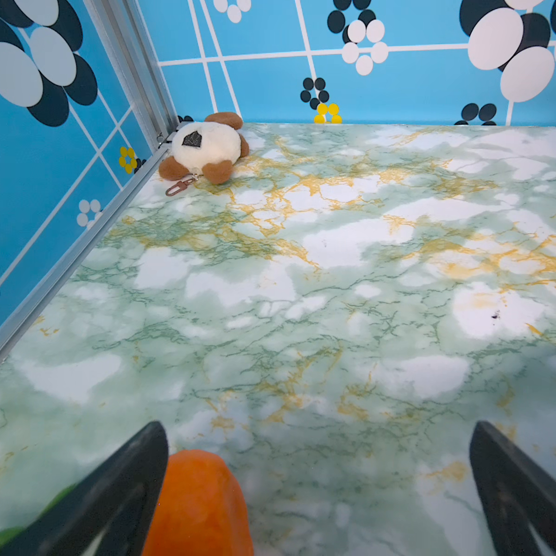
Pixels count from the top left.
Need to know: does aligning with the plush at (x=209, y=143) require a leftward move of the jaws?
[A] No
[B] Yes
B
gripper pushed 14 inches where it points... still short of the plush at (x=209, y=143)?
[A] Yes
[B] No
B
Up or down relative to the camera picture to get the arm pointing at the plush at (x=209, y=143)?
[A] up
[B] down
A
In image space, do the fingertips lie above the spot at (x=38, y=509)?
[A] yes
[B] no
A
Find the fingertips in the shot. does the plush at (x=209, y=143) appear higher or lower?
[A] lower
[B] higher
B
